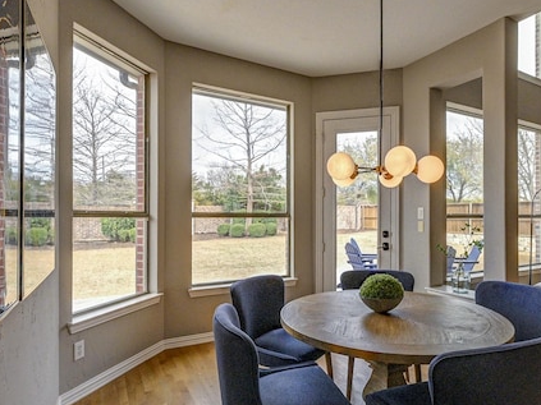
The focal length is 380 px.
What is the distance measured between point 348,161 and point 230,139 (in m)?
2.01

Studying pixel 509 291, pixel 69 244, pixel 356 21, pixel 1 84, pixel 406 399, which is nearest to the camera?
pixel 1 84

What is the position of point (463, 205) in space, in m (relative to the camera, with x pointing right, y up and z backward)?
(2.24, -0.03, -4.21)

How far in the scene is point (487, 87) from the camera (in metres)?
3.32

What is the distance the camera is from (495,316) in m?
1.78

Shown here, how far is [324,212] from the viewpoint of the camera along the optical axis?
4198 mm

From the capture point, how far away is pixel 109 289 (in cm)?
306

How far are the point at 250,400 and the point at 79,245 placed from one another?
1.99m

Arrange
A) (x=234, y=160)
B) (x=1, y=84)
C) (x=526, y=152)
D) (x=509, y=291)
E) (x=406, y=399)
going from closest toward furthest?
(x=1, y=84) < (x=406, y=399) < (x=509, y=291) < (x=234, y=160) < (x=526, y=152)

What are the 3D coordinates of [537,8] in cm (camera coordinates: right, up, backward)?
(217, 157, -300)

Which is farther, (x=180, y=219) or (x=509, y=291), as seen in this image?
(x=180, y=219)

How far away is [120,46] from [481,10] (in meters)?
2.88

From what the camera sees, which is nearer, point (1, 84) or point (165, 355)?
point (1, 84)

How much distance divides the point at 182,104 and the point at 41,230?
7.07ft

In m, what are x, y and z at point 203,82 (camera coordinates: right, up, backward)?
(-0.62, 1.15, -3.80)

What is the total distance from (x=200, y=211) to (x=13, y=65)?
2463 mm

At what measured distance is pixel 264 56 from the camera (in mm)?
3924

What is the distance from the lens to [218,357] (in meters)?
1.45

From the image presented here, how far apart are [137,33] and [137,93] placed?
1.54 ft

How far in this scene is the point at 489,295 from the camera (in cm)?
220

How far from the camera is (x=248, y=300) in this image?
2.42 meters

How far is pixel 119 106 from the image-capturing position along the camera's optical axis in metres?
3.22

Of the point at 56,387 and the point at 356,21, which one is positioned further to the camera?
the point at 356,21
